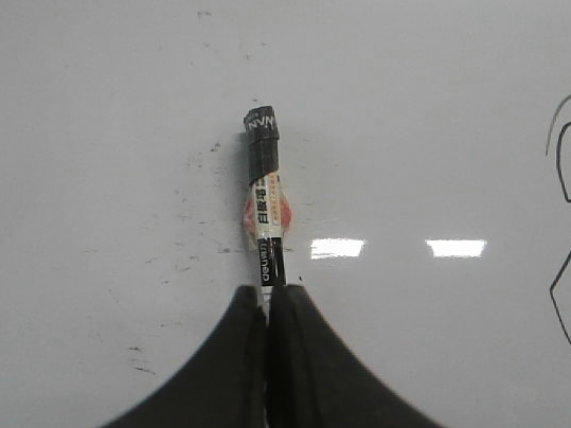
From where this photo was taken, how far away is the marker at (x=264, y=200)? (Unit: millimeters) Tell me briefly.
From where the picture was taken, the marker at (x=264, y=200) is about 308 millimeters away.
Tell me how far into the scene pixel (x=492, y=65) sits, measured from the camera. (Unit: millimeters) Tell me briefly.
From where the picture was taken, pixel (x=492, y=65) is about 348 millimeters away.
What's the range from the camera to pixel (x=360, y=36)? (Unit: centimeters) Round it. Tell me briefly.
The distance between the lens and pixel (x=360, y=36) is 35 centimeters.
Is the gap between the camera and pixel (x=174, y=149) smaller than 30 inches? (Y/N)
Y.
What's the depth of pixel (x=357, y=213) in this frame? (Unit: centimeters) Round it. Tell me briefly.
From the lens, pixel (x=357, y=213) is about 34 centimeters away.
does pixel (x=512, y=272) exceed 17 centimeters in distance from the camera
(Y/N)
Y.
